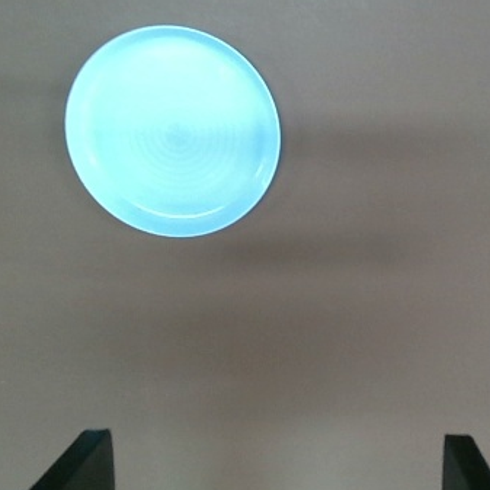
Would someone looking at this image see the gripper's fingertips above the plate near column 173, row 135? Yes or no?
No
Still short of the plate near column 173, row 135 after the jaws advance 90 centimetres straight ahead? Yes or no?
No
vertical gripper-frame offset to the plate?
11.6 centimetres up
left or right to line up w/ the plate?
Left
